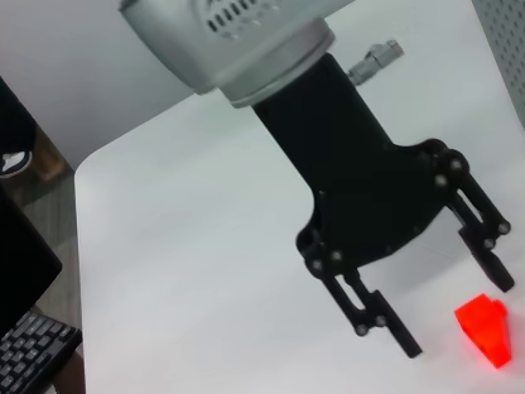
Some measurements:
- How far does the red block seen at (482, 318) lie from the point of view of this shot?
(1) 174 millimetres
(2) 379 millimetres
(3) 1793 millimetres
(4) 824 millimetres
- 2
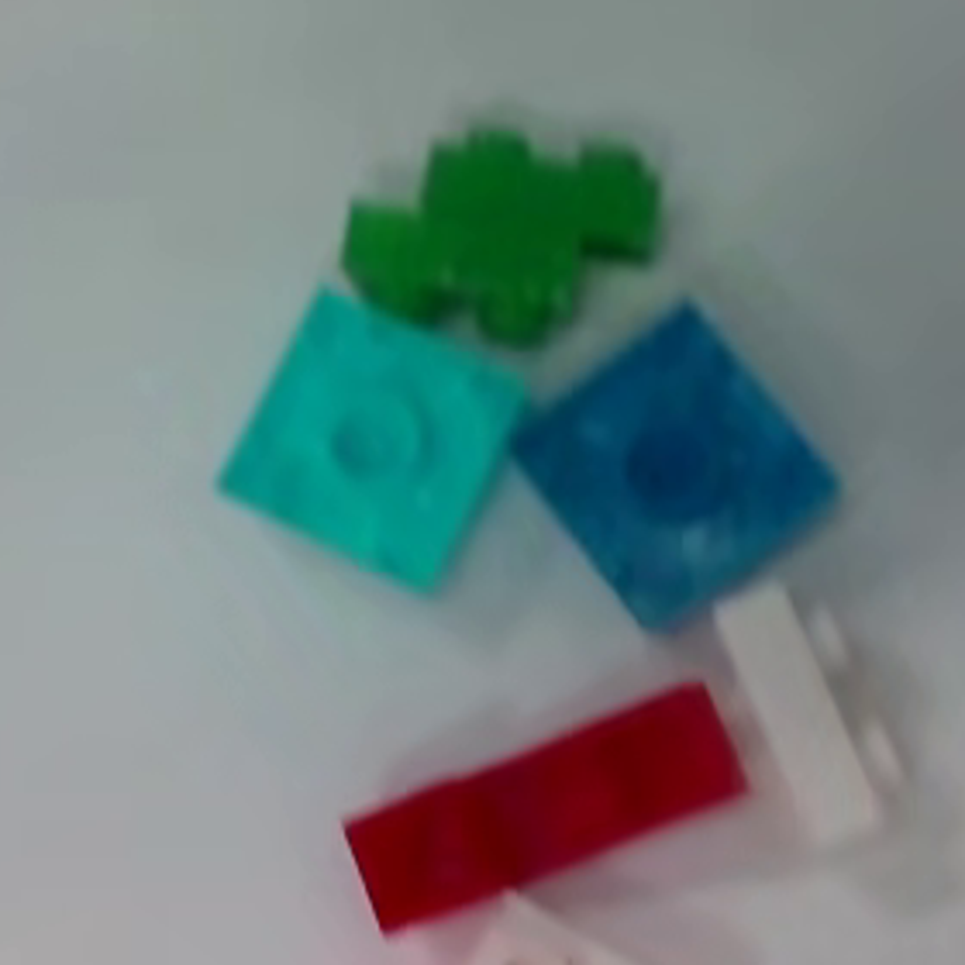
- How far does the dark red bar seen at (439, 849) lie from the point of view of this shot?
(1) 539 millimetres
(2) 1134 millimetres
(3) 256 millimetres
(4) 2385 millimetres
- 3
